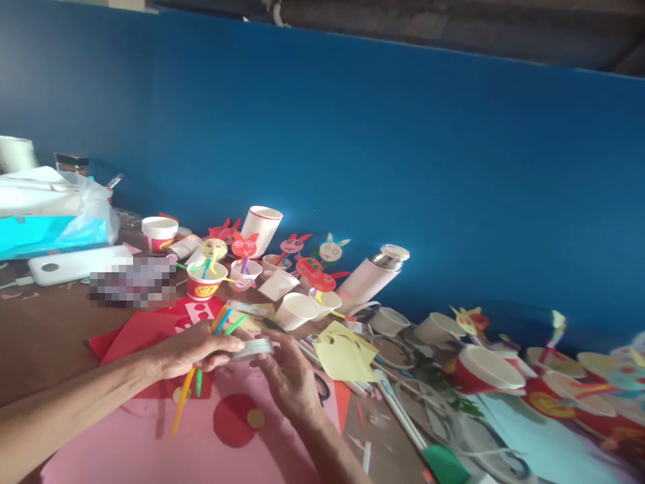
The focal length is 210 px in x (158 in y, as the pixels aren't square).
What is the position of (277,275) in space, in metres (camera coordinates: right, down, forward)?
(-0.098, 0.099, 0.456)

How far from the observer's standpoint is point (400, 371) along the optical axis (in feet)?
1.469

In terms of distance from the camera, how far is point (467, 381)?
0.445 metres

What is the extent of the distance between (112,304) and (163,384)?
210mm

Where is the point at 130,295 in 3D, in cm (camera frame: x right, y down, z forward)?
(-35.4, 13.5, 31.4)

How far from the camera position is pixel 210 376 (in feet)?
0.869

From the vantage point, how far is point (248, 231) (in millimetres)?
428

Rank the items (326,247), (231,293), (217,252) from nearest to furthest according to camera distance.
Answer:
(217,252) < (231,293) < (326,247)

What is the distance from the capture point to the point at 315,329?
17.82 inches

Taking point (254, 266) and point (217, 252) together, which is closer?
point (217, 252)

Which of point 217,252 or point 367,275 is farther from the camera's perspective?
point 367,275

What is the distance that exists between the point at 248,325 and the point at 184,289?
0.162 m

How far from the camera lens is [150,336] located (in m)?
0.259

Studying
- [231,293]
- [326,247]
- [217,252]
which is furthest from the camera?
[326,247]

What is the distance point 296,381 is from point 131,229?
22.90 inches

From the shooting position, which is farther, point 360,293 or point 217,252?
point 360,293

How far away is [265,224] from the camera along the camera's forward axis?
42.8cm

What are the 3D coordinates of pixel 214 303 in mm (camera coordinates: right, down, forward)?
(-213, 167, 384)

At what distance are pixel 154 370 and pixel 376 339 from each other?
425 millimetres

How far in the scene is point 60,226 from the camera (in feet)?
0.906

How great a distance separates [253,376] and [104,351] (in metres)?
0.212

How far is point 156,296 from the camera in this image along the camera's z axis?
0.348 meters

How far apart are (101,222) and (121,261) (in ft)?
0.434
